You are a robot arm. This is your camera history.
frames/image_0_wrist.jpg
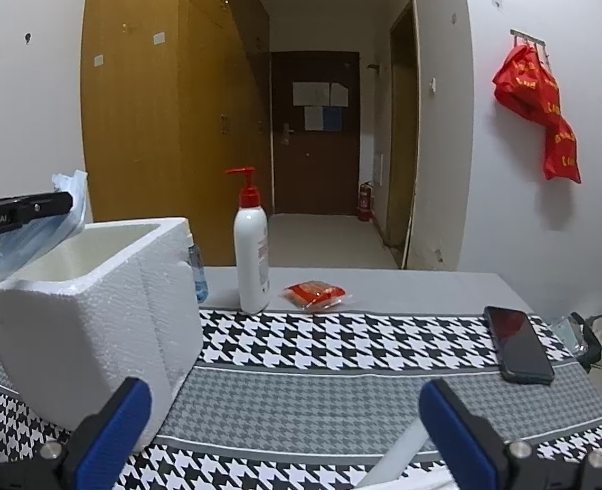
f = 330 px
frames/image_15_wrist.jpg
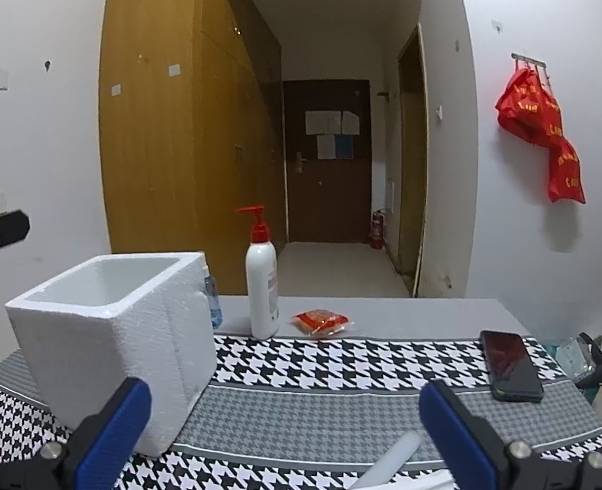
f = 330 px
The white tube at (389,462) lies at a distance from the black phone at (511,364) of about 25.0 cm.
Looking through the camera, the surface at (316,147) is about 383.5 cm away.
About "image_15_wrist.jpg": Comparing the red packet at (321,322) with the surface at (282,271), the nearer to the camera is the red packet at (321,322).
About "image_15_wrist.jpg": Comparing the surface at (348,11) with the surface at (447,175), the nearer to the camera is the surface at (447,175).
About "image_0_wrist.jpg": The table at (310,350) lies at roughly 37.0 cm from the camera.
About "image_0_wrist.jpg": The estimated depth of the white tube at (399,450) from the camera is 21.9 cm.
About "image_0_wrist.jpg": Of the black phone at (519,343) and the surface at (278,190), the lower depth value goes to the black phone at (519,343).
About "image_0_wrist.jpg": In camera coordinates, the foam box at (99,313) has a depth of 17.7 cm.
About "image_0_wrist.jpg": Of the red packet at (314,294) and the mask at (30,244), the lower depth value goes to the mask.
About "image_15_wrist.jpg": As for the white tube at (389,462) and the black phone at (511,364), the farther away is the black phone.
